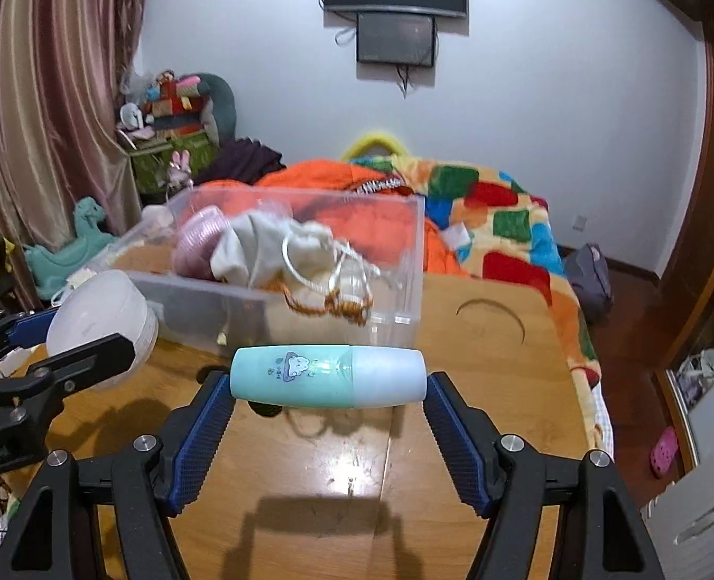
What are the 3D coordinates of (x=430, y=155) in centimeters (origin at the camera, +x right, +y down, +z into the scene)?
(42.6, -75.4, 170.4)

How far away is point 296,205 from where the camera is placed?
0.34 m

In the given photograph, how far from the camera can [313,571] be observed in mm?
125

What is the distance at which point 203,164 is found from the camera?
1.62 meters

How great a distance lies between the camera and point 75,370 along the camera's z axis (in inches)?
3.61

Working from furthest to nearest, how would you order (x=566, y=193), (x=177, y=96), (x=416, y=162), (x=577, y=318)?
(x=566, y=193) > (x=177, y=96) > (x=416, y=162) > (x=577, y=318)

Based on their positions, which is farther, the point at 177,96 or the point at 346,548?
the point at 177,96

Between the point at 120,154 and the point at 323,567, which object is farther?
the point at 120,154

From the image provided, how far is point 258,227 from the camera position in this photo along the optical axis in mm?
199

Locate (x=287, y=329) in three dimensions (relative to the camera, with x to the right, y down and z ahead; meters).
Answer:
(-0.043, 0.024, 0.199)

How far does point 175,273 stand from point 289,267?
119mm

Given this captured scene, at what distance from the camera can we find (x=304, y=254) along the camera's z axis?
0.664 ft

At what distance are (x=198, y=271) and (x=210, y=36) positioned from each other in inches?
81.70

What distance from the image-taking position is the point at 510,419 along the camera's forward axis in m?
0.21

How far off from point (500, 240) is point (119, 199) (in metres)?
1.99

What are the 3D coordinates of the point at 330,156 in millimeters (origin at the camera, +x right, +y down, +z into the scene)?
(-146, -784, 1807)

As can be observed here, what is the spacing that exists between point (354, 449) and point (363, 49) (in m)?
1.77

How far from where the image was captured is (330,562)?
5.14 inches

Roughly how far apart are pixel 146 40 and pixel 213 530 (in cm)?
261.4

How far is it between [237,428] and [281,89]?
6.264 ft

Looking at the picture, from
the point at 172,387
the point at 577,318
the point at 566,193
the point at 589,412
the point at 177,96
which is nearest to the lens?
the point at 172,387

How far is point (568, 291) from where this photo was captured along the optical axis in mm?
584

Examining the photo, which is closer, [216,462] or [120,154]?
[216,462]
